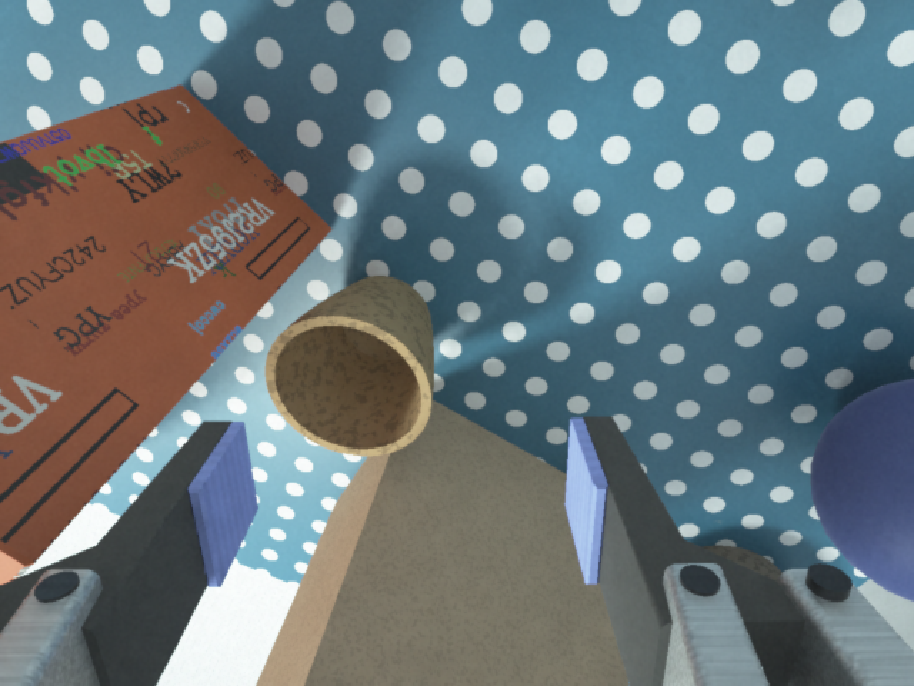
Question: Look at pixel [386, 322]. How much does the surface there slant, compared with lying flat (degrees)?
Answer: 84

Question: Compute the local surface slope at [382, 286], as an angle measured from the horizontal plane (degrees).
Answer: 76

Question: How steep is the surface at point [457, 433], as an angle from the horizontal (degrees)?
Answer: 90

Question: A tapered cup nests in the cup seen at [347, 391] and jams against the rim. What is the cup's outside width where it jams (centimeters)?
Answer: 4.5

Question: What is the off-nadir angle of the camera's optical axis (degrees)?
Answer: 33

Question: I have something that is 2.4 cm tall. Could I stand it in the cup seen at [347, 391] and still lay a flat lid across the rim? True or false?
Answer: true

